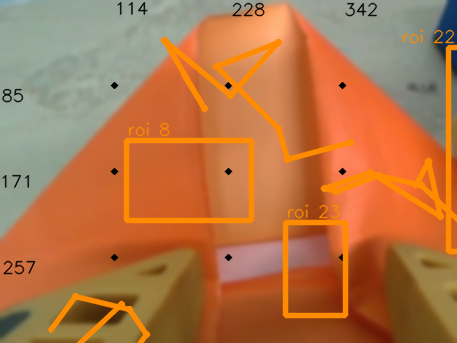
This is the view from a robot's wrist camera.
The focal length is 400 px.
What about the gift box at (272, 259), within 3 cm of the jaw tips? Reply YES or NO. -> YES.
